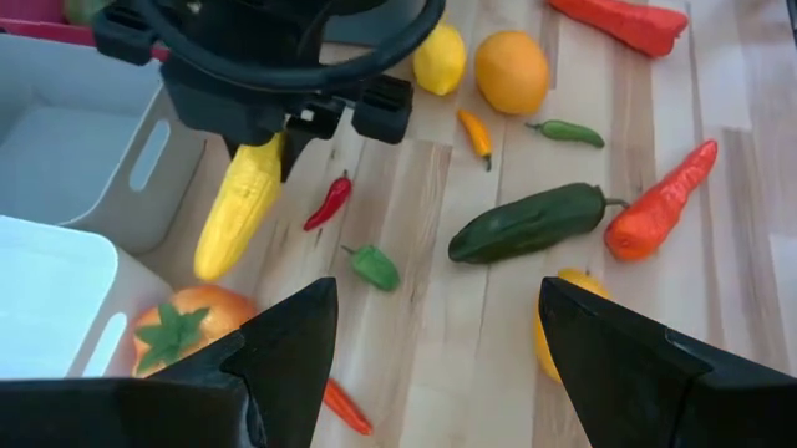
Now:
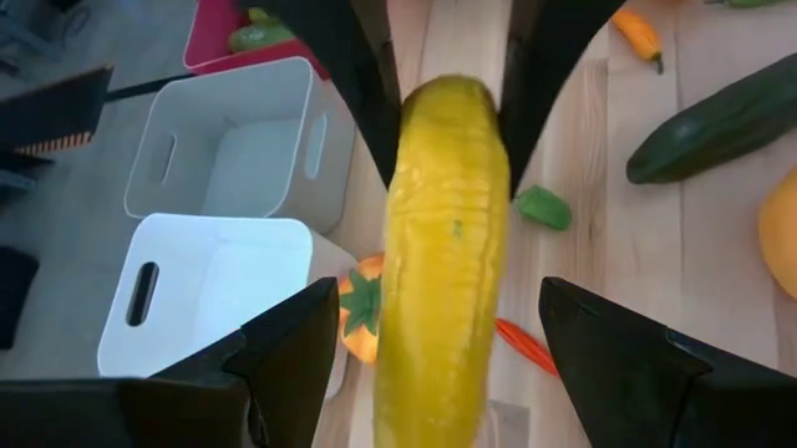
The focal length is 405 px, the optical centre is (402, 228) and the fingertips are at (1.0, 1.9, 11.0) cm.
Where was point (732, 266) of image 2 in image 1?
[513, 344]
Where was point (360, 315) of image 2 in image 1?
[162, 352]
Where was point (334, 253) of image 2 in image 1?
[144, 277]
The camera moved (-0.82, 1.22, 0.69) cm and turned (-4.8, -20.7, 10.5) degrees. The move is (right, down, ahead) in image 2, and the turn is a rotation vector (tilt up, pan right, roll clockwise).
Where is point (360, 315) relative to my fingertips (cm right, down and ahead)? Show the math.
Same point in image 1: (162, 352)
Lens distortion: small, but the shift is too small to rely on once the turn is undone
Depth ≈ 26.5 cm
Right of the camera = (x − centre x) × depth ÷ focal length = (360 − 402) × 26.5 ÷ 405 = -2.7 cm
Down from the camera = (y − centre y) × depth ÷ focal length = (315 − 228) × 26.5 ÷ 405 = 5.7 cm
Offset = (right, down, depth) − fingertips = (-2.7, 5.7, 26.5) − (1.0, 1.9, 11.0) = (-3.7, 3.8, 15.5) cm
Would the fingertips close on that exact spot? no
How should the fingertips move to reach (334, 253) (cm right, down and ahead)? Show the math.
Same point in image 1: (144, 277)
Lens distortion: small, but the shift is too small to rely on once the turn is undone
Depth ≈ 30.5 cm
Right of the camera = (x − centre x) × depth ÷ focal length = (334 − 402) × 30.5 ÷ 405 = -5.1 cm
Down from the camera = (y − centre y) × depth ÷ focal length = (253 − 228) × 30.5 ÷ 405 = 1.9 cm
Offset = (right, down, depth) − fingertips = (-5.1, 1.9, 30.5) − (1.0, 1.9, 11.0) = (-6.1, 0.0, 19.5) cm
Would the fingertips close on that exact spot? no
